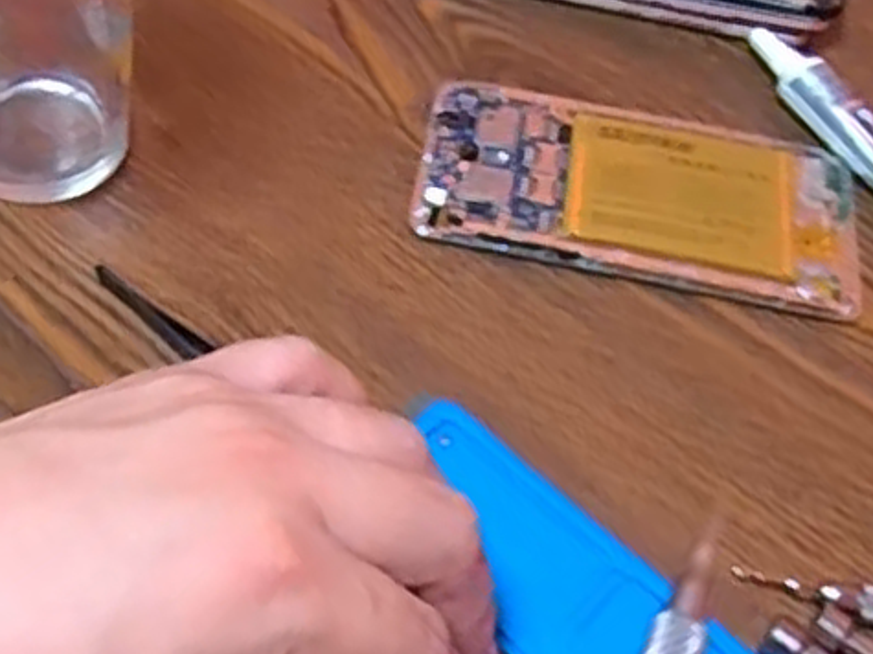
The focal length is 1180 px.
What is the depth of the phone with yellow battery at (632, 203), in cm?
38.9
